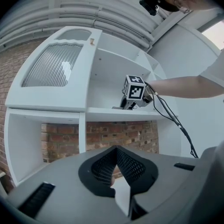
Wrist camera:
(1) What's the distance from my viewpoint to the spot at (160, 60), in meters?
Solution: 0.813
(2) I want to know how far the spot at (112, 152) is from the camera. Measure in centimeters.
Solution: 9.0
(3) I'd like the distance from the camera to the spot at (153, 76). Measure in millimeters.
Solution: 383
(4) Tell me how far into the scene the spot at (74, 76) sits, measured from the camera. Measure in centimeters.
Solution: 16.5
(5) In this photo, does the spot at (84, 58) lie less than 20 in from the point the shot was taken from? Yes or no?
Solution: yes
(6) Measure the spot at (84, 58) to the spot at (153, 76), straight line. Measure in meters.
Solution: 0.437
